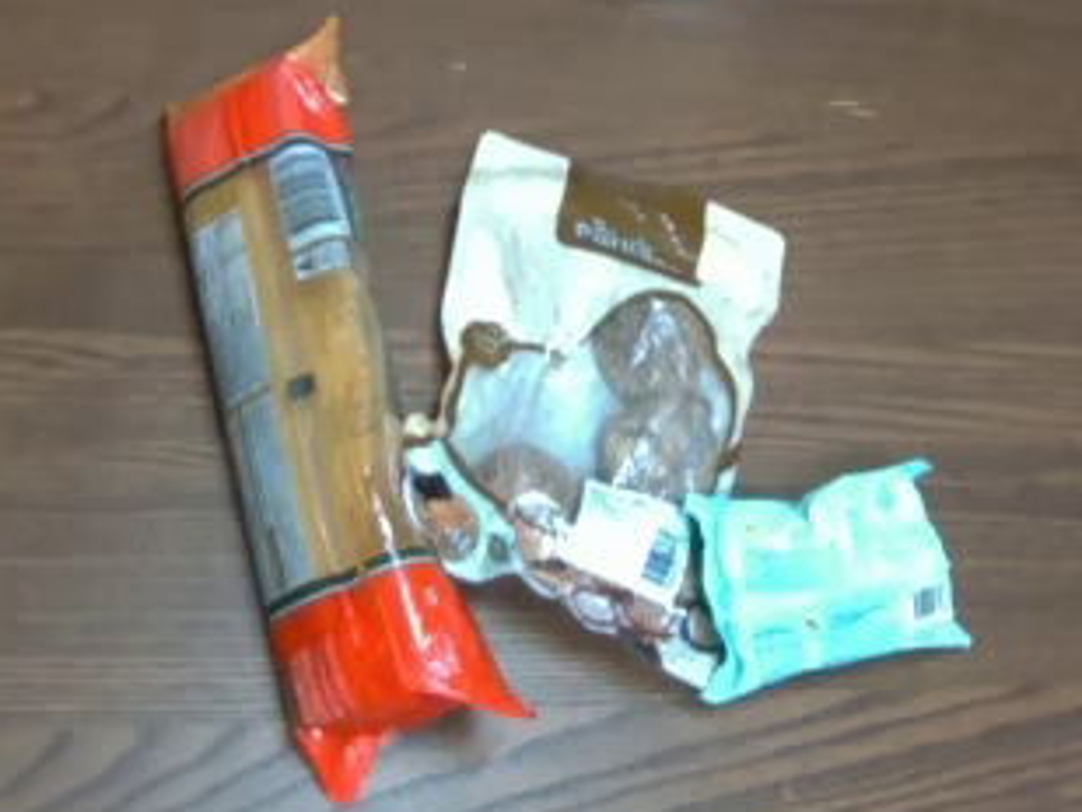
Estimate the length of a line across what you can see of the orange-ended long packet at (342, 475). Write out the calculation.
True size ≈ 26.9 cm
Opposite edges: (232, 81), (413, 725)
Size in the image = √((413 − 232)² + (725 − 81)²) = 669 px
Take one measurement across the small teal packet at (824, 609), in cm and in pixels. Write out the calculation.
True size ≈ 6.7 cm
Opposite edges: (801, 503), (837, 667)
Size in the image = √((837 − 801)² + (667 − 503)²) = 168 px
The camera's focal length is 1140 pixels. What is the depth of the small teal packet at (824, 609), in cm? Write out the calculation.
Depth = focal length × true size ÷ size in the image = 1140 × 6.7 ÷ 168 = 45.5 cm
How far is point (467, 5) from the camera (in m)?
0.579
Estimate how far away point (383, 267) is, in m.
0.507
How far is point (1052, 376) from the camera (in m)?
0.555
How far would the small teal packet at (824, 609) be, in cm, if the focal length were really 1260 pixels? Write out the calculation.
Depth = focal length × true size ÷ size in the image = 1260 × 6.7 ÷ 168 = 50.2 cm
